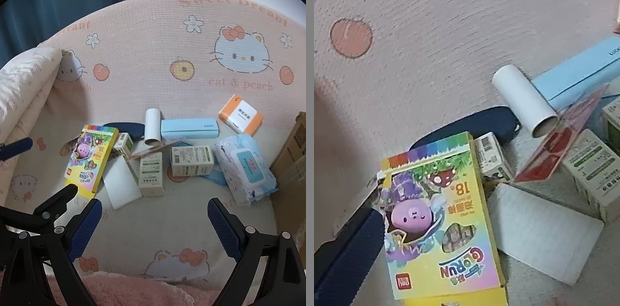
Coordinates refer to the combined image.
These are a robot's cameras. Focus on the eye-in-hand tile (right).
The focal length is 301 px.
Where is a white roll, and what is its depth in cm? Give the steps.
Pixel: (525, 101)
Opposite edges: (512, 109), (537, 90)
Span in pixels = √((537 - 512)² + (109 - 90)²) = 31 px
Actual span ≈ 3.8 cm
Depth = focal length · actual span / span in pixels = 301 · 3.8 / 31 = 36.9 cm
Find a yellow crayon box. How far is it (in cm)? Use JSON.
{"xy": [442, 225], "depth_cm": 27.9}
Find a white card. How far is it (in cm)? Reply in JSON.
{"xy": [547, 237], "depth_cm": 27.9}
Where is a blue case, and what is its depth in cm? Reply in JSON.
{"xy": [586, 74], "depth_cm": 37.0}
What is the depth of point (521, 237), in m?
0.286
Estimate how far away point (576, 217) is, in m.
0.281
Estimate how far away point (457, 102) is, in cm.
40.9
